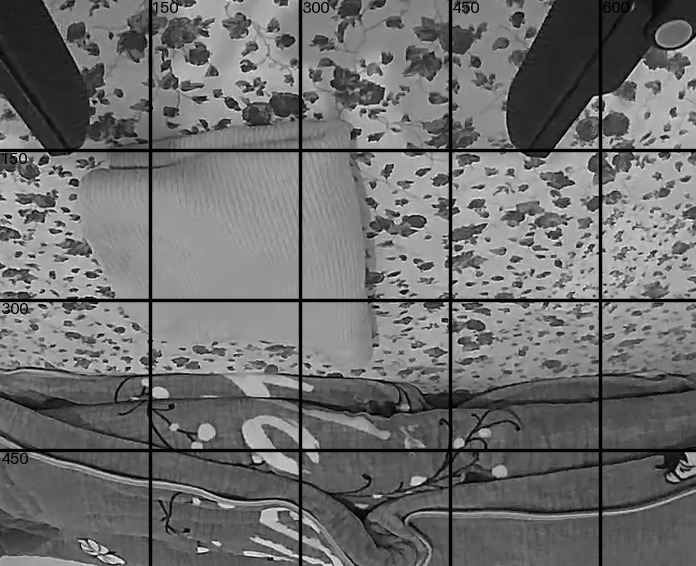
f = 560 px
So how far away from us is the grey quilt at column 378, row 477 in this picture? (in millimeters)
621 mm.
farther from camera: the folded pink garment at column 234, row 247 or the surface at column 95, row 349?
The surface at column 95, row 349.
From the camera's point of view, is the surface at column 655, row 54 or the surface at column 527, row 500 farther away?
The surface at column 527, row 500.
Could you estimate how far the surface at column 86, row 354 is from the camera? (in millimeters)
618 mm.
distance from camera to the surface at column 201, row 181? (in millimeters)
330 mm.
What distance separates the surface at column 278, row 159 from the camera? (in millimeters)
328 mm.
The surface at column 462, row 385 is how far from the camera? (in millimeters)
695 mm.
